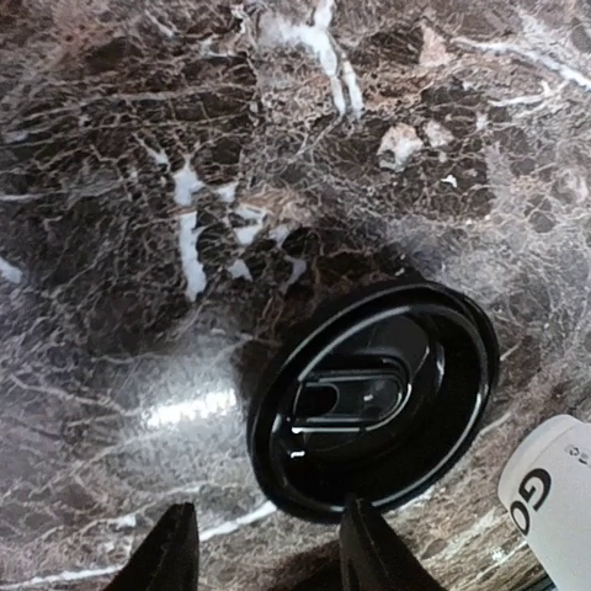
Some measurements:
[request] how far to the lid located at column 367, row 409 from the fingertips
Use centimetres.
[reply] roughly 5.9 centimetres
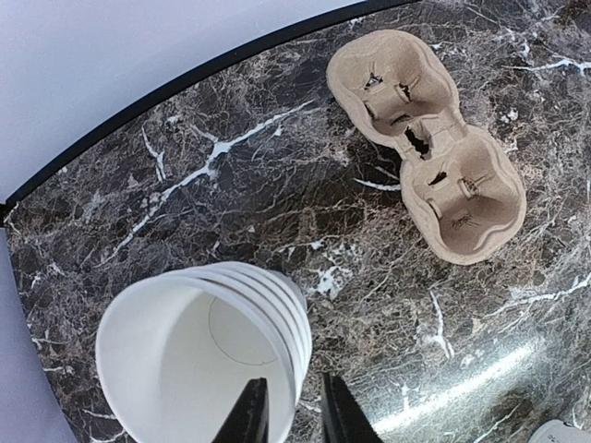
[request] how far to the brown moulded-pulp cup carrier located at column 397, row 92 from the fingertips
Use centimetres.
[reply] roughly 27.9 centimetres
